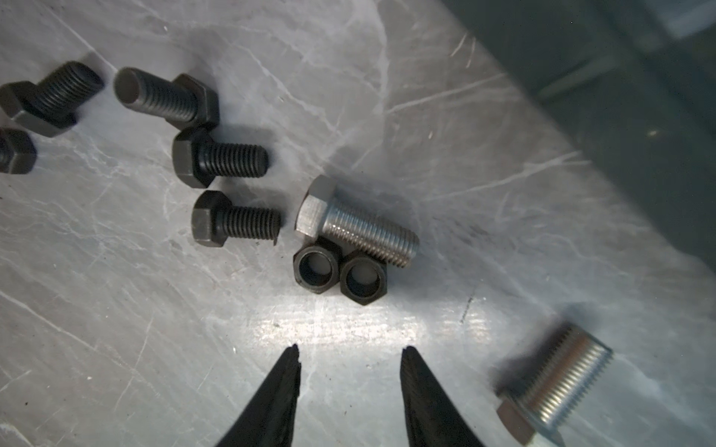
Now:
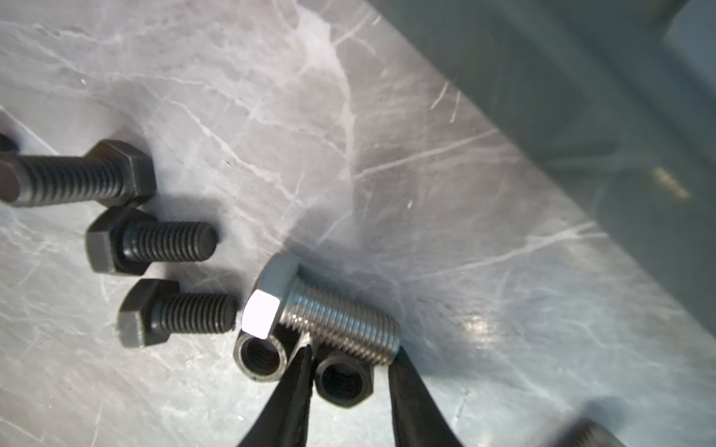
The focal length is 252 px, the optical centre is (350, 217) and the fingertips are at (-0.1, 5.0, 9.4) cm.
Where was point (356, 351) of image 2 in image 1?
[382, 254]
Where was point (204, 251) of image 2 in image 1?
[262, 168]
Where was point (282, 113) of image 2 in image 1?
[330, 57]
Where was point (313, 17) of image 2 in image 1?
out of view
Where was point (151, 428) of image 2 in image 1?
[195, 335]
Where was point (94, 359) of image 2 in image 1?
[150, 272]
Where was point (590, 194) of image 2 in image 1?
[575, 127]
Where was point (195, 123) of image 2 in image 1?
[257, 65]
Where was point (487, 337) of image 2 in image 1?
[488, 250]
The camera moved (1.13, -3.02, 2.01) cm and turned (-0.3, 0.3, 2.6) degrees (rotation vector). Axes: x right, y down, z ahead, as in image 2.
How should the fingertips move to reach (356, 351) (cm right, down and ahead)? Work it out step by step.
In image 1: (382, 254)
Lens distortion: small
With the camera's turn undone = (382, 254) rotated by (0.3, -0.3, -2.6) degrees = (382, 251)
Disparity in y = 251 - 351 = -100 px
Pixels from centre = 251 - 217 = 34 px
Depth = (focal length * move down - pixels from centre * move ahead) / disparity = (252 * (-3.02) - 34 * 2.01) / (-100) = (-761.04 - 68.34) / (-100) = -829.38 / (-100) = 8.3 cm
Right of the camera: about 0.2 cm
Down from the camera: about 4.1 cm
Offset = (right, down, depth) - fingertips = (0.2, 4.1, 8.3) - (-0.1, 5.0, 9.4) = (0.3, -0.9, -1.1) cm
Would the fingertips close on that exact spot? maybe
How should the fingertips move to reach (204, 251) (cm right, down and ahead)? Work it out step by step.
In image 1: (262, 168)
Lens distortion: small
With the camera's turn undone = (262, 168) rotated by (0.3, -0.3, -2.6) degrees = (258, 171)
Disparity in y = 171 - 251 = -80 px
Pixels from centre = 171 - 217 = -46 px
Depth = (focal length * move down - pixels from centre * move ahead) / disparity = (252 * (-3.02) - (-46) * 2.01) / (-80) = (-761.04 - (-92.46)) / (-80) = -668.58 / (-80) = 8.4 cm
Right of the camera = (x - centre x) * depth / focal length = (204 - 350) * 8.4 / 252 = -4.9 cm
Down from the camera = (y - centre y) * depth / focal length = (251 - 217) * 8.4 / 252 = 1.1 cm
Offset = (right, down, depth) - fingertips = (-4.9, 1.1, 8.4) - (-0.1, 5.0, 9.4) = (-4.8, -3.9, -1.0) cm
Would the fingertips close on that exact spot? no
